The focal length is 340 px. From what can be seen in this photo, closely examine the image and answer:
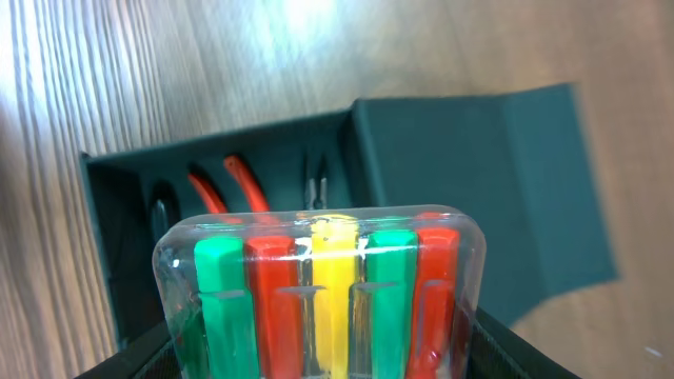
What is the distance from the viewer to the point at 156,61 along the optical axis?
295 millimetres

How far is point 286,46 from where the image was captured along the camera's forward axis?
0.309 meters

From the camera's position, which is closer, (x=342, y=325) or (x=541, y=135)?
(x=342, y=325)

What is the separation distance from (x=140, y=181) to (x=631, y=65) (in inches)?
19.26

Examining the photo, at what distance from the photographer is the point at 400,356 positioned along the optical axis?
0.067 metres

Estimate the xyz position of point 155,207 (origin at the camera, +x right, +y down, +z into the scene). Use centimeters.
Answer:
(-15.2, 1.7, 28.9)

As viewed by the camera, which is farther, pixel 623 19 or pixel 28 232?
pixel 623 19

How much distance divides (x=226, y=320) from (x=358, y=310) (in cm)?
2.4

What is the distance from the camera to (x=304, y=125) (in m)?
0.257

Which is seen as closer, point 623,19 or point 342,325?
point 342,325

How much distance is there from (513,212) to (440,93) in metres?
0.129

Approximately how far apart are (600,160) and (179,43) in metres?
0.418

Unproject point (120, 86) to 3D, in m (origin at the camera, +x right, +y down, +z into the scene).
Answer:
(-0.183, -0.087, 0.291)

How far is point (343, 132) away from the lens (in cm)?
27.6

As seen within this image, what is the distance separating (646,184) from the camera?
0.344 metres

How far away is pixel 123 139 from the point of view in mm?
290

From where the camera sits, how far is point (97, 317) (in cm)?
28.2
